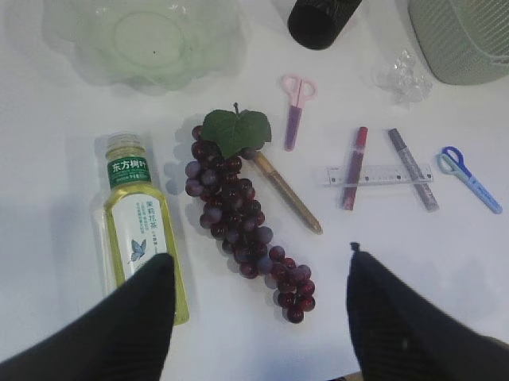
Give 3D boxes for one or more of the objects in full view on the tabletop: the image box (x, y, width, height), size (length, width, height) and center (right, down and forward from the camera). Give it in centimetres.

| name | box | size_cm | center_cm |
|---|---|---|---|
| grape bunch | [185, 126, 130, 197] | [22.7, 8.5, 6.8] | [-1.2, 4.1, 42.8] |

